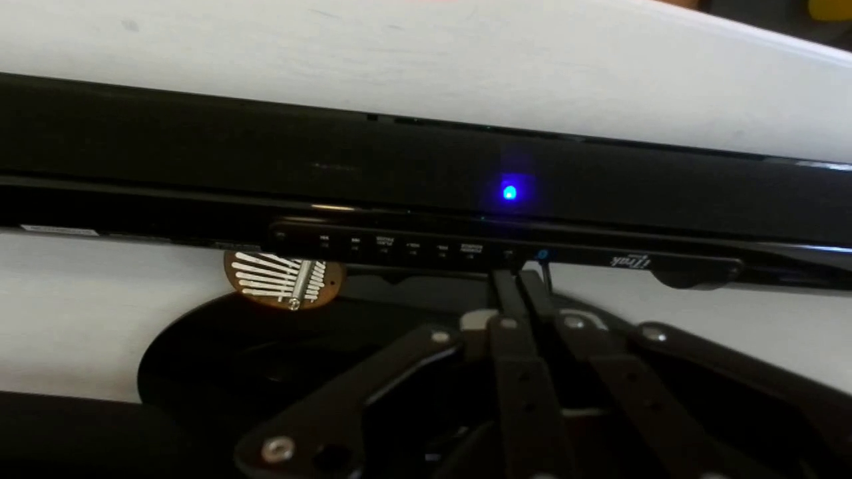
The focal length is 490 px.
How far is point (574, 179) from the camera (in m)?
0.230
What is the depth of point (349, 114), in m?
0.235
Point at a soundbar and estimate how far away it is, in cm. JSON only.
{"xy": [134, 163], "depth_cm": 20.4}
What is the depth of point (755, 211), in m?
0.237
